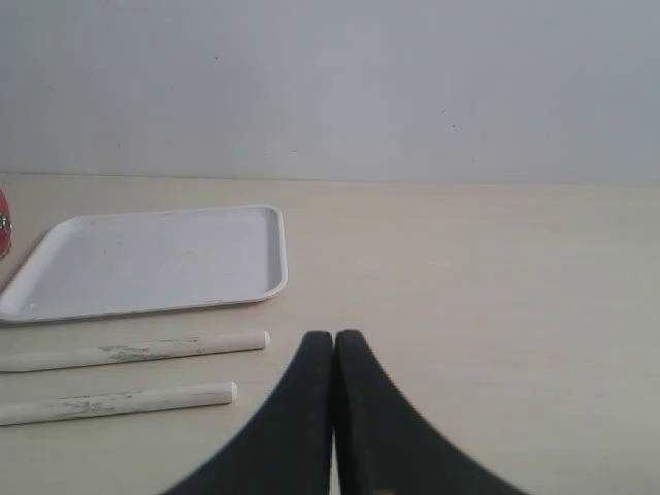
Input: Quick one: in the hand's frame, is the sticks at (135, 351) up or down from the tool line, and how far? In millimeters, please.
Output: Down: 165 mm
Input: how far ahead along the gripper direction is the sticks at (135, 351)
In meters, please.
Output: 0.254 m
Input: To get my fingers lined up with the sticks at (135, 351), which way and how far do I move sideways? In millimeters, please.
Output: Left: 155 mm
